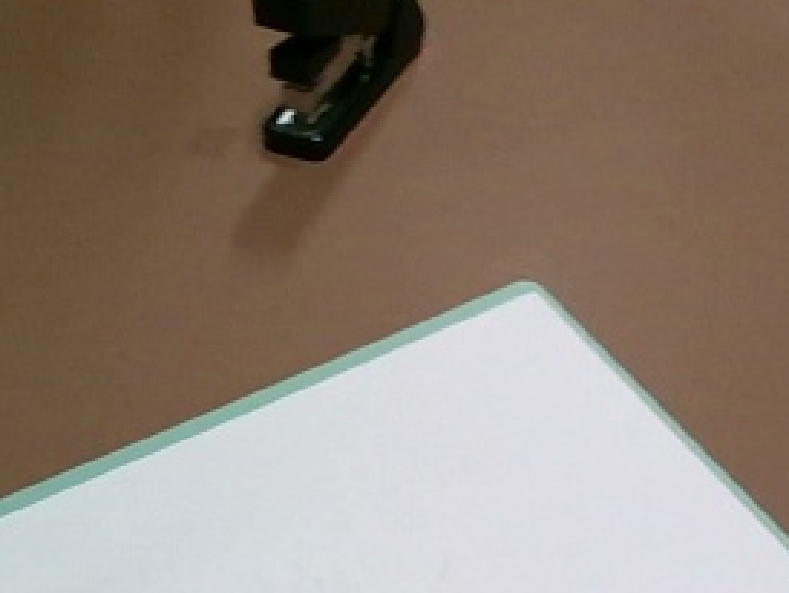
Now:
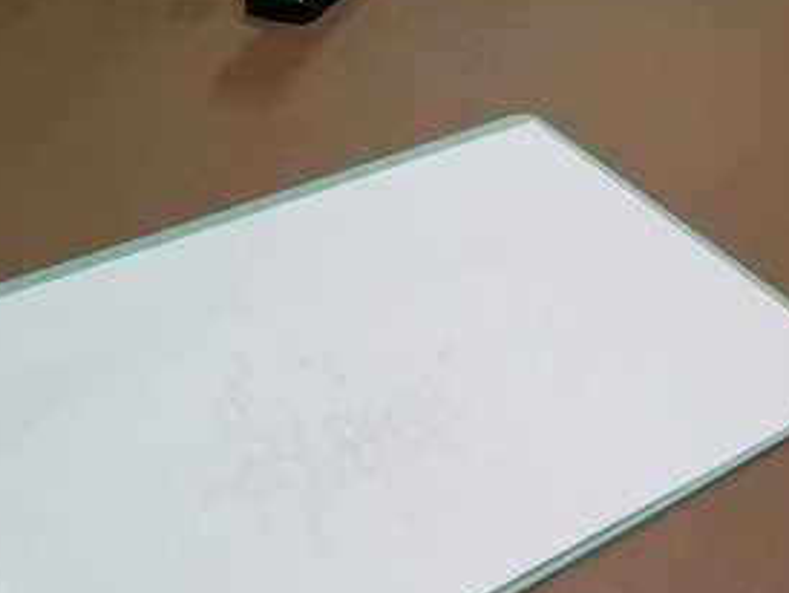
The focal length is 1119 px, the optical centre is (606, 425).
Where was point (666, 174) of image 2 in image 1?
[658, 355]
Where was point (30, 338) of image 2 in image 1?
[71, 547]
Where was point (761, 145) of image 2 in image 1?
[749, 321]
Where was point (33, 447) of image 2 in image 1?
out of view
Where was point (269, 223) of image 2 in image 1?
[286, 413]
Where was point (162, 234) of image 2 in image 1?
[188, 425]
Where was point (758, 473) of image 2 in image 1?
out of view
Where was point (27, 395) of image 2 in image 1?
out of view
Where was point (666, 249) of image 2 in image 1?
[653, 449]
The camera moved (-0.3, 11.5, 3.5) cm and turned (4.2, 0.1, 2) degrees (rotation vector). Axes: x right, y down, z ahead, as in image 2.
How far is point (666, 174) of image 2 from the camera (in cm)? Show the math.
In image 1: (658, 355)
Lens distortion: small
Without the rotation = (658, 355) rotated by (-4.2, -0.1, -2) degrees = (655, 435)
Disparity in y = 435 − 174 = 261 px
Pixels from centre = 435 − 425 = 10 px
Depth = (focal length × move down − pixels from centre × move ahead) / disparity = (1119 × 11.5 − 10 × 3.5) / 261 = (12868.5 − 35) / 261 = 12833.5 / 261 = 49.2 cm
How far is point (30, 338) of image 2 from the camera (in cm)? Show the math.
In image 1: (71, 547)
Lens distortion: small
Without the rotation = (71, 547) rotated by (-4.2, -0.1, -2) degrees = (69, 650)
Disparity in y = 650 − 338 = 312 px
Pixels from centre = 650 − 425 = 225 px
Depth = (focal length × move down − pixels from centre × move ahead) / disparity = (1119 × 11.5 − 225 × 3.5) / 312 = (12868.5 − 787.5) / 312 = 12081 / 312 = 38.7 cm
